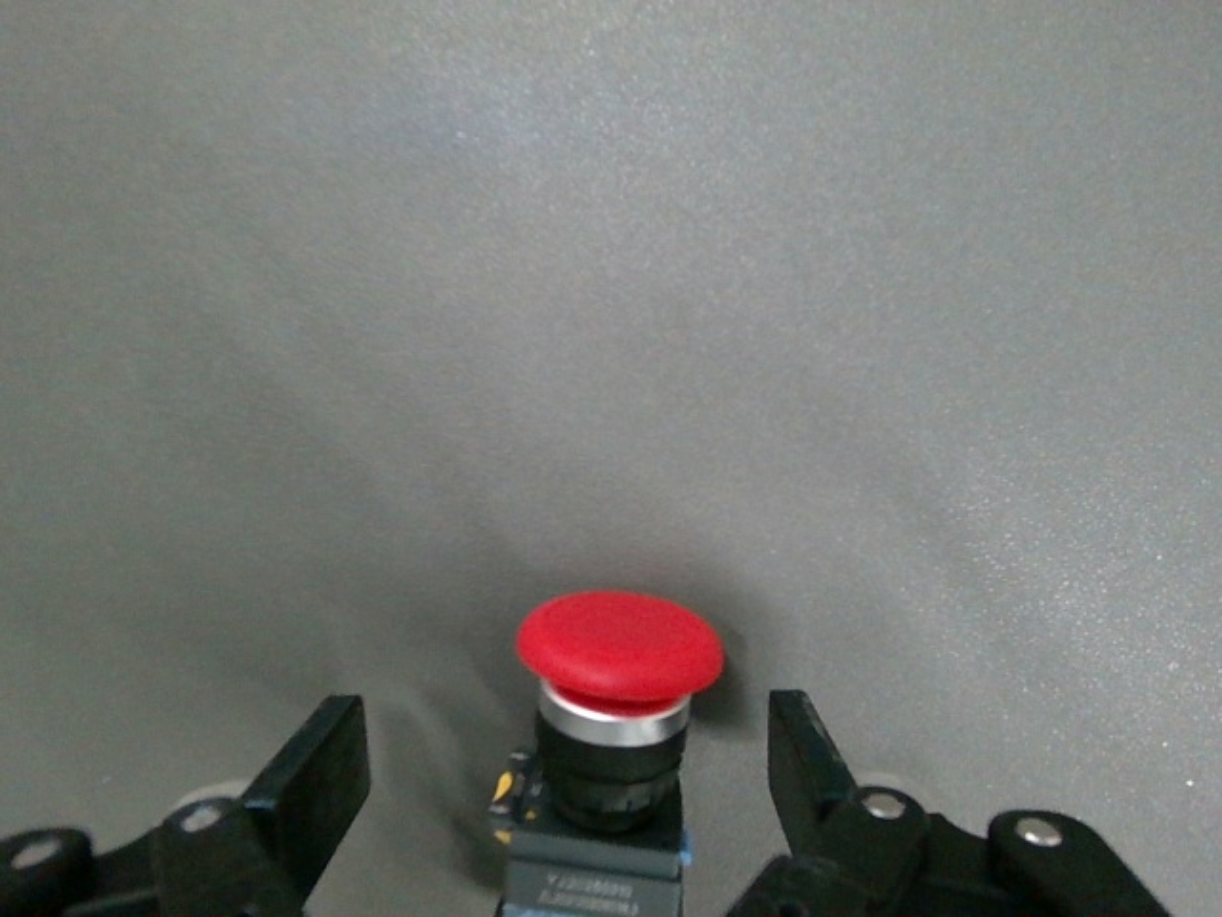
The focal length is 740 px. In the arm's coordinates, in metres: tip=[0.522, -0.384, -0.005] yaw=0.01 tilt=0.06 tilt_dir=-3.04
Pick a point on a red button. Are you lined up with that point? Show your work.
Red button: pixel (615, 717)
Where the gripper would land: (570, 746)
Offset right in the picture ≈ 0.012 m
Offset up in the picture ≈ 0.022 m
Picture right, in the arm's axes = (cos(yaw), sin(yaw)) = (cos(0.01), sin(0.01)) = (1.000, 0.010)
Picture up, in the arm's axes = (-sin(yaw), cos(yaw)) = (-0.010, 1.000)
Move = offset right × picture right + offset up × picture up = 0.012 × (1.000, 0.010) + 0.022 × (-0.010, 1.000) = (0.012, 0.022) m
New position = tip + move = (0.522, -0.384) + (0.012, 0.022) = (0.534, -0.362) m
Length of the move = √(0.012² + 0.022²) = 0.025 m
Lined up (within 0.02 m)? 0.025 ≥ 0.02, so no
